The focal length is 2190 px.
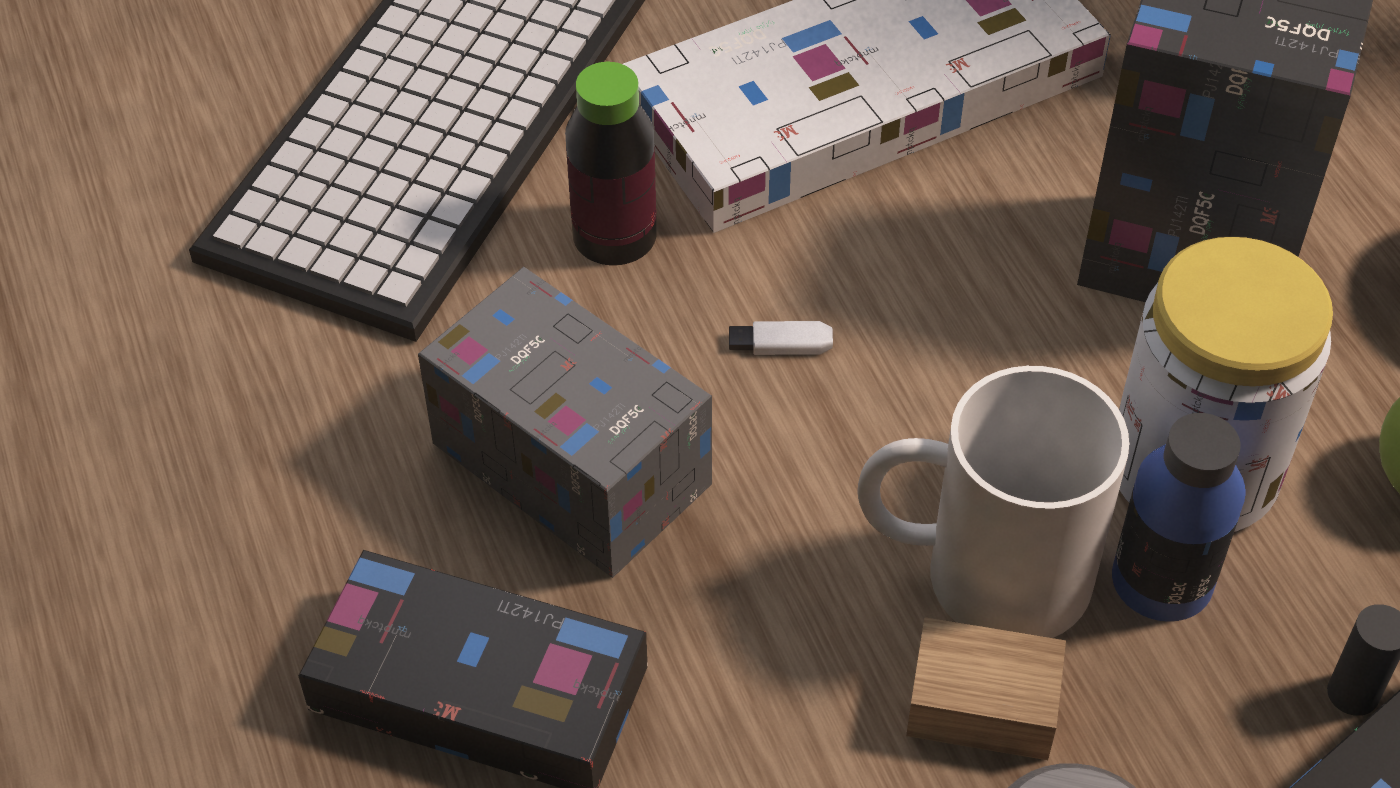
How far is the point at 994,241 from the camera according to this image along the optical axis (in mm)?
1132

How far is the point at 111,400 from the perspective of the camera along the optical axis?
107.0 cm

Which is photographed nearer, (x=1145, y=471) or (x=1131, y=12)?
(x=1145, y=471)

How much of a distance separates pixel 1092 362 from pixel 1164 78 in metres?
0.159

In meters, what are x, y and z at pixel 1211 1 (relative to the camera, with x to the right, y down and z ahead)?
(0.233, -0.179, 0.997)

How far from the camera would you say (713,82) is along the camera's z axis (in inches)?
45.55

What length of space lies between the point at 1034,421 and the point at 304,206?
401mm

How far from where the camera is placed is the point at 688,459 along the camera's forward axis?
1001 mm

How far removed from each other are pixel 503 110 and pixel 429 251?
4.23 inches

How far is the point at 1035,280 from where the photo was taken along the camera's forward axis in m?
1.116

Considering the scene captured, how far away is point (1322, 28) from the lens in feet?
3.234

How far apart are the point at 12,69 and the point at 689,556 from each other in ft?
1.622

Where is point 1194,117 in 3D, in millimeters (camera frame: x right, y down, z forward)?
(226, -126, 1001)

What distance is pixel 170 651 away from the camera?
98.4cm

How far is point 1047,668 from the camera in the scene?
0.944m

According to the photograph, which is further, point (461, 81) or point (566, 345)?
point (461, 81)
